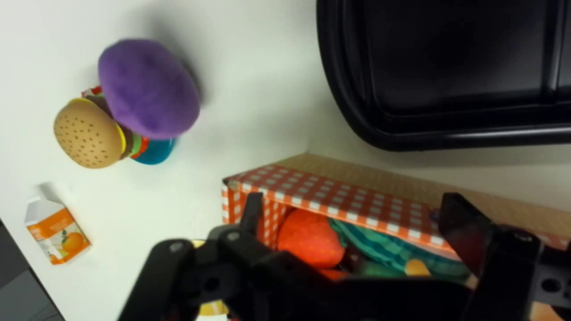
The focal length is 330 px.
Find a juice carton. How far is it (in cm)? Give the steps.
Location: (58, 232)
Edges: (33, 198), (74, 258)
Apparent span = sqrt((74 - 33)**2 + (258 - 198)**2) = 73 px
True span ~ 10.3 cm
Depth = focal length * true span / apparent span = 330 * 10.3 / 73 = 46.6 cm
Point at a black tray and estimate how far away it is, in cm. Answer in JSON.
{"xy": [459, 62], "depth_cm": 21.5}
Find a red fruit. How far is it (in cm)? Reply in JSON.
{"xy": [310, 238], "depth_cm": 25.5}
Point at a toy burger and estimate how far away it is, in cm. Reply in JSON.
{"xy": [88, 133], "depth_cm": 29.2}
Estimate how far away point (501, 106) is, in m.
0.216
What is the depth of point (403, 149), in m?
0.224
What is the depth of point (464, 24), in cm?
20.5
